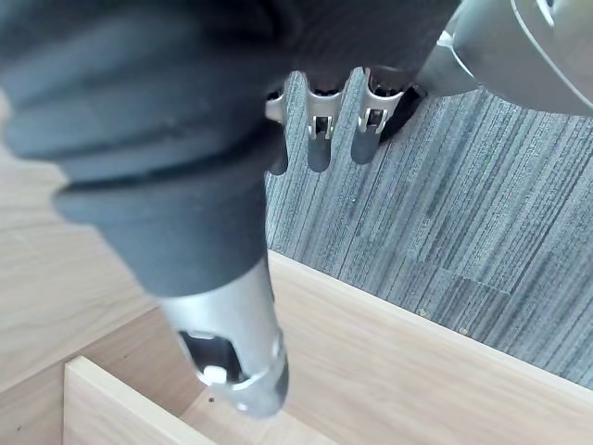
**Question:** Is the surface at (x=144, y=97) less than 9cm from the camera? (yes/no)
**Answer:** Yes

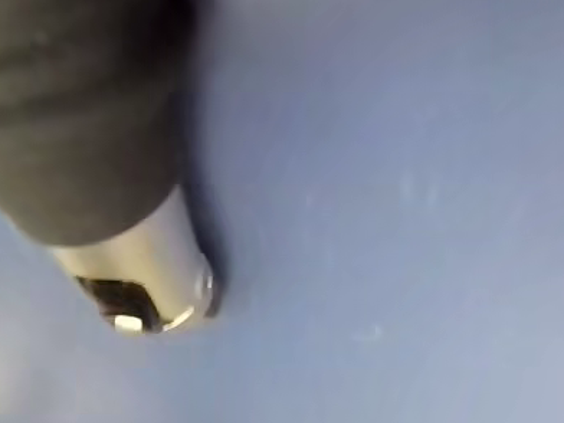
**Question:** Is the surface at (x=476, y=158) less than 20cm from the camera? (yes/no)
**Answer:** Yes

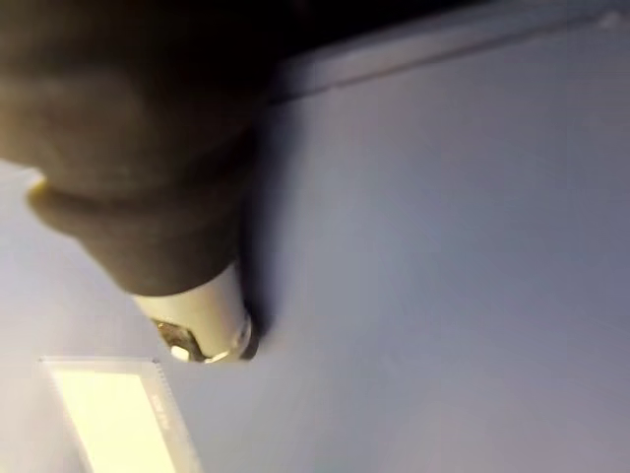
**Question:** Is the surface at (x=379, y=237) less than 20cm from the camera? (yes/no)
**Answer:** Yes

